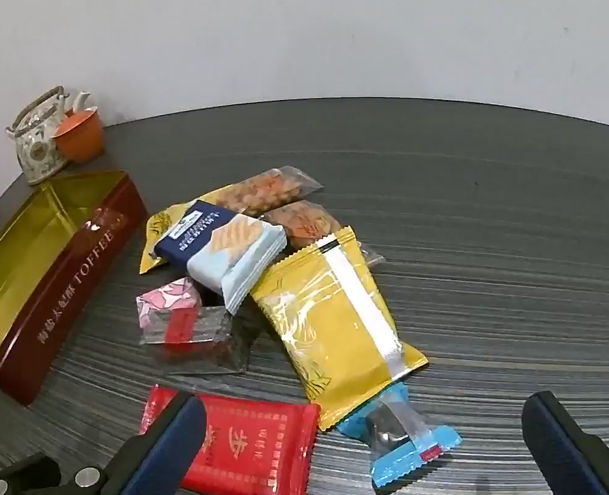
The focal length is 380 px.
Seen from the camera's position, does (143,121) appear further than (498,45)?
Yes

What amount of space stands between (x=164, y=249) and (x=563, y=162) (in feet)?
1.29

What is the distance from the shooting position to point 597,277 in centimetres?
22.2

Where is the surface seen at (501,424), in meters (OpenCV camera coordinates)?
(0.105, 0.095, 0.169)

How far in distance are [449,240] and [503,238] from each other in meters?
0.04

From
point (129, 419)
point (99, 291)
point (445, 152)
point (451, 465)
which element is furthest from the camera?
point (445, 152)

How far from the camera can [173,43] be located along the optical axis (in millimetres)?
500

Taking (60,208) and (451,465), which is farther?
(60,208)

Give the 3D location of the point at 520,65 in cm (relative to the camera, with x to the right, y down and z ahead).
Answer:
(26.5, -24.5, 39.1)

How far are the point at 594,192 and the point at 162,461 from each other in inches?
15.61

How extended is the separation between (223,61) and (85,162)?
26.8cm

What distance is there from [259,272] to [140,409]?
4.74 inches

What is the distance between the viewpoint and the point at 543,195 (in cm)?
29.6

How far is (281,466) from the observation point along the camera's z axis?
16.6 cm

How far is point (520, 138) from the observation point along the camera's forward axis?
0.37 metres

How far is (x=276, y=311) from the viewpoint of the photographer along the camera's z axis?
21.3cm

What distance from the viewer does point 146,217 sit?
1.212 ft

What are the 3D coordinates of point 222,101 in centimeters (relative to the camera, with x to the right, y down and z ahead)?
(-13.3, -22.7, 55.4)

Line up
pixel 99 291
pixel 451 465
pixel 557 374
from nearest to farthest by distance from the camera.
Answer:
pixel 451 465
pixel 557 374
pixel 99 291

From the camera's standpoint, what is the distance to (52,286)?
0.26m

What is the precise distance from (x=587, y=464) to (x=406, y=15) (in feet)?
1.60

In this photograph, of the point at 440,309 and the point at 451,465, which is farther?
the point at 440,309

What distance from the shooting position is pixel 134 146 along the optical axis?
52.1 cm
